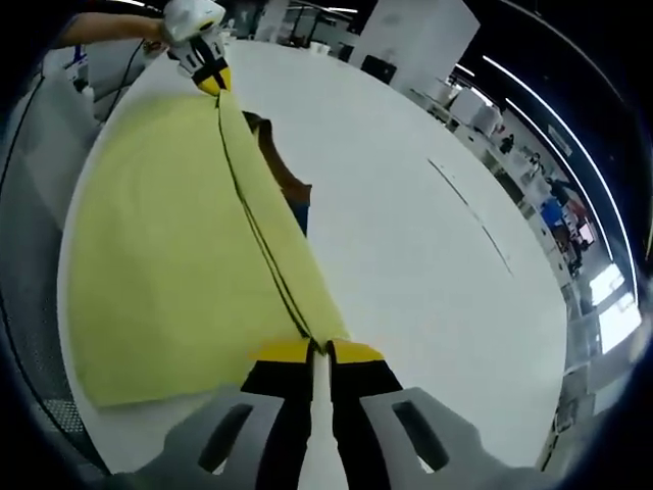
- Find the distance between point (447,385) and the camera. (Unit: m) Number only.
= 0.132
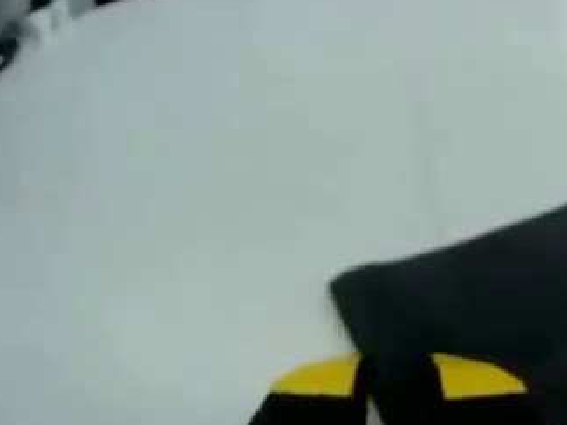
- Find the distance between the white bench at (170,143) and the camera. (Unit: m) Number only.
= 0.240
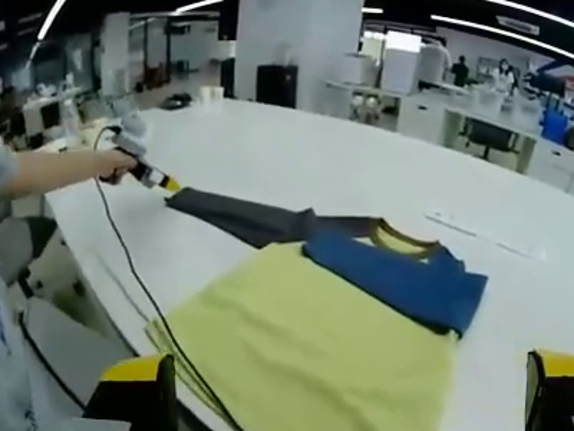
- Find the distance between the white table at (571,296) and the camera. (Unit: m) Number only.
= 0.362
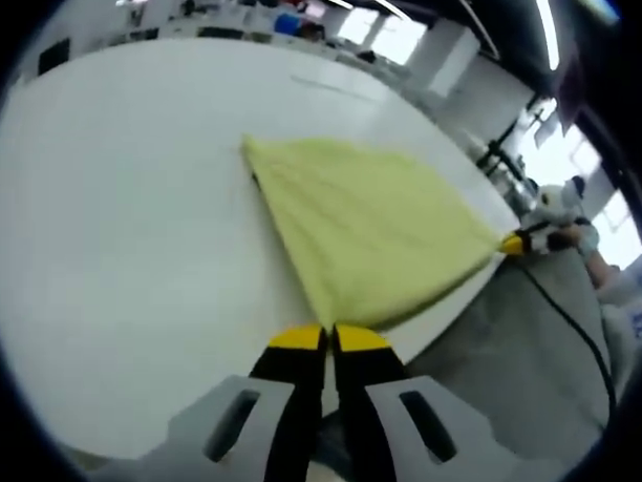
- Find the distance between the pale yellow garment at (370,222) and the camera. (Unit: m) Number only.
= 0.207
